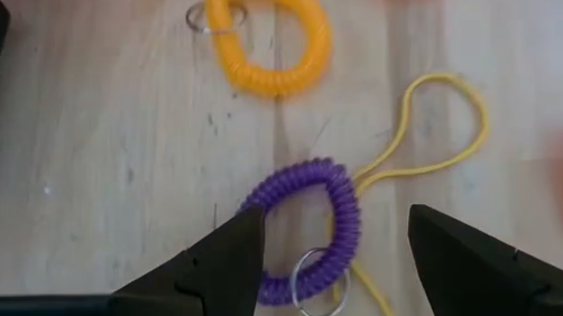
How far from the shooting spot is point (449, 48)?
0.163 m

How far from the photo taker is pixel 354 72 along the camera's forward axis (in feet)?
0.529

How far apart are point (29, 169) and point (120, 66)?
0.186 feet

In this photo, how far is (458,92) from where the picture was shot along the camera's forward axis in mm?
159

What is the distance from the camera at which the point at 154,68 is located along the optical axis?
6.40 inches

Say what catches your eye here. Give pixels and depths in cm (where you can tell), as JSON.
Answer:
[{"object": "coil", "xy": [311, 233], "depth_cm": 14.9}, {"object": "yellow band", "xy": [433, 132]}]

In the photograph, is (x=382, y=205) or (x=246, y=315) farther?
(x=382, y=205)

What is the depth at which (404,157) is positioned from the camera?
0.506ft

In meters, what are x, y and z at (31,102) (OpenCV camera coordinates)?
(-0.107, -0.024, 0.160)

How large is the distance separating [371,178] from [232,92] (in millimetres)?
71

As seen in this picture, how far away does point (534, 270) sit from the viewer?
64 mm

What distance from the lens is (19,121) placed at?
0.522ft

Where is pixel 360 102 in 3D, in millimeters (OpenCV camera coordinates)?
(35, -25, 159)

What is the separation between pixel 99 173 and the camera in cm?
15.5

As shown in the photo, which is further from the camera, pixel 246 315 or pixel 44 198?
pixel 44 198

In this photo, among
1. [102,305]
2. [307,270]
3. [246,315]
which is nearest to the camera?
[102,305]

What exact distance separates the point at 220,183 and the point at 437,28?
12.2cm

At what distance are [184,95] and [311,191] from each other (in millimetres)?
69
